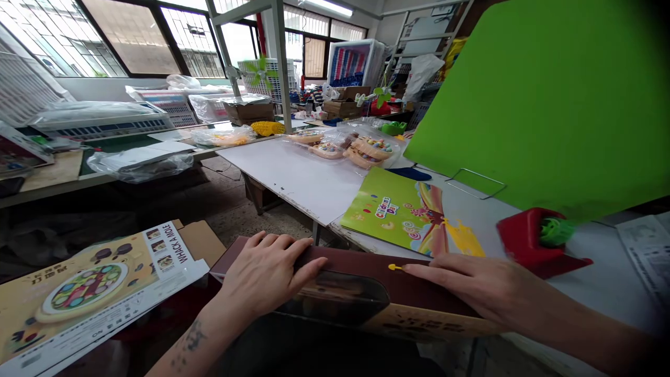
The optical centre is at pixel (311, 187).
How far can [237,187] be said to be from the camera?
5.491 feet

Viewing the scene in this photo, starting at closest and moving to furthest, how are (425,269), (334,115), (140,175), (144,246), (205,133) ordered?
(425,269), (144,246), (140,175), (205,133), (334,115)

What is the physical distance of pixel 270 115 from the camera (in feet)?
4.331

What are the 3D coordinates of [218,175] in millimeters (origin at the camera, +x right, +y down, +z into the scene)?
(-1084, -183, 1904)

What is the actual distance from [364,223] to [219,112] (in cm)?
220.1

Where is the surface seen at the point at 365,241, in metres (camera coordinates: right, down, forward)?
(0.138, 0.184, 0.414)

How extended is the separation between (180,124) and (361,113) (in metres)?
3.263

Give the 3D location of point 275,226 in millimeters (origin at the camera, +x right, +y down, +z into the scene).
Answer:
(-277, 401, 1260)

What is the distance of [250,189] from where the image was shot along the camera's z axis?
112.8 centimetres

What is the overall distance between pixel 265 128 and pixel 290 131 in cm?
16.6

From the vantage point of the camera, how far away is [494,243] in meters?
0.428

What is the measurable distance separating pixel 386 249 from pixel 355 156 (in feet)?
1.637

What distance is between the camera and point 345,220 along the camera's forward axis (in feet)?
1.544

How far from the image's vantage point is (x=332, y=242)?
1.079m

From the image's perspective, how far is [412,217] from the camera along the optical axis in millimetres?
489

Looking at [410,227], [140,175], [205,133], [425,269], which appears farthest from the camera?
[205,133]

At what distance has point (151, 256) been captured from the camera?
562 millimetres

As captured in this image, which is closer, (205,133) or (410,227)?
(410,227)

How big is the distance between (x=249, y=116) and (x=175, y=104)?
8.126 feet

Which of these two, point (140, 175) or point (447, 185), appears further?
point (140, 175)

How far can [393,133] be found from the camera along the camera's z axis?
3.771ft

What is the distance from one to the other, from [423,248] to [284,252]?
36.9 centimetres
